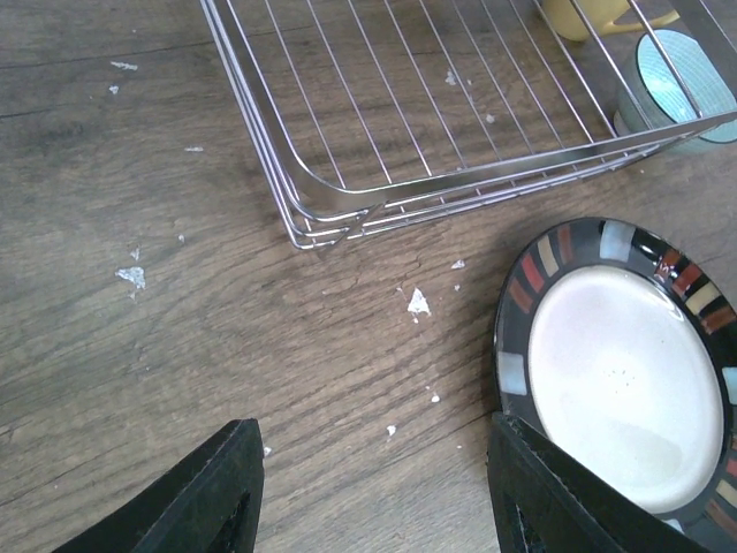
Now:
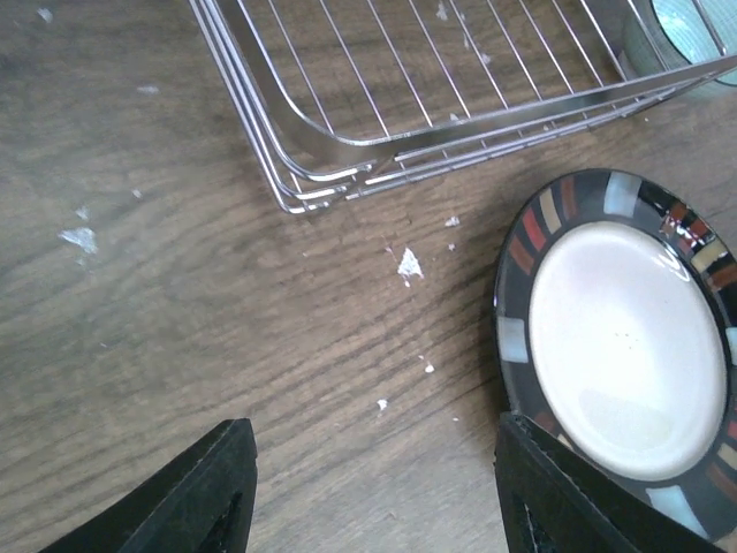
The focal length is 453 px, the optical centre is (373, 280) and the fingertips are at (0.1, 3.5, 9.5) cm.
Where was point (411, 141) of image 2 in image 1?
[407, 188]
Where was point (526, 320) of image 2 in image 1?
[526, 356]
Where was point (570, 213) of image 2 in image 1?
[567, 258]
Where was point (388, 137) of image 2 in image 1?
[388, 186]
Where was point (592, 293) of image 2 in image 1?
[590, 331]
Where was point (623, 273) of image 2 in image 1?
[620, 314]
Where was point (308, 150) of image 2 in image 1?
[314, 197]
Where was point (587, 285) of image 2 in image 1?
[586, 324]
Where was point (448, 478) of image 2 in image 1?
[451, 502]
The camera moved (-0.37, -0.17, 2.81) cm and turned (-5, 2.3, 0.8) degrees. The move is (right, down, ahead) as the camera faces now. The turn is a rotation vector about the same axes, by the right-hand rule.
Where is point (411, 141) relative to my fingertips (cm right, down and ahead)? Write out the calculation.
In image 1: (407, 188)
Lens distortion: too large to triangulate
Depth by eye ~ 14.8 cm
Right of the camera = (x - centre x) * depth / focal length = (411 - 373) * 14.8 / 453 = 1.2 cm
Down from the camera = (y - centre y) * depth / focal length = (141 - 280) * 14.8 / 453 = -4.5 cm
From the fingertips = (right, down, depth) - fingertips = (1.2, -4.5, 14.8) - (0.1, 3.5, 9.5) = (1.1, -8.0, 5.3) cm
Between the fingers? no
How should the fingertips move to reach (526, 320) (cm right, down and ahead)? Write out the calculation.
In image 1: (526, 356)
Lens distortion: small
Corrected for the turn = (526, 356) rotated by (5, -2.3, -0.8) degrees = (505, 313)
Disparity in x = 505 - 526 = -21 px
Pixels from centre = 505 - 373 = 132 px
Depth = (focal length * move right - pixels from centre * move ahead) / disparity = (453 * (-0.37) - 132 * 2.81) / (-21) = (-167.61 - 370.92) / (-21) = -538.53 / (-21) = 25.6 cm
Right of the camera = (x - centre x) * depth / focal length = (526 - 373) * 25.6 / 453 = 8.6 cm
Down from the camera = (y - centre y) * depth / focal length = (320 - 280) * 25.6 / 453 = 2.3 cm
From the fingertips = (right, down, depth) - fingertips = (8.6, 2.3, 25.6) - (0.1, 3.5, 9.5) = (8.5, -1.2, 16.1) cm
Between the fingers? no
